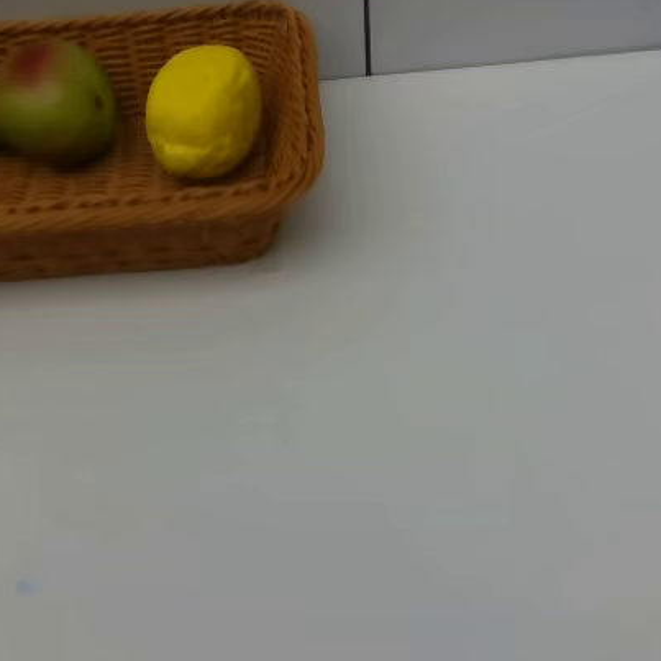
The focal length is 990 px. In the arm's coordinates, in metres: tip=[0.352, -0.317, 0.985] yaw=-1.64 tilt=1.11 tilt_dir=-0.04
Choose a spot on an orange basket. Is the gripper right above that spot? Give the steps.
Orange basket: pixel (61, 238)
Spot straight below the gripper: below the picture
Error right in the picture ≈ -0.142 m
Error up in the picture ≈ 0.335 m
Picture right, in the arm's axes = (cos(yaw), sin(yaw)) = (cos(-1.64), sin(-1.64)) = (-0.069, -0.998)
Picture up, in the arm's axes = (-sin(yaw), cos(yaw)) = (0.998, -0.069)
Move = error right * picture right + error up * picture up = -0.142 * (-0.069, -0.998) + 0.335 * (0.998, -0.069) = (0.344, 0.119) m
Goal = tip + move = (0.352, -0.317) + (0.344, 0.119) = (0.696, -0.198) m
Length of the move = sqrt(0.344^2 + 0.119^2) = 0.364 m
Lined up (within 0.02 m)? 0.364 >= 0.02, so no
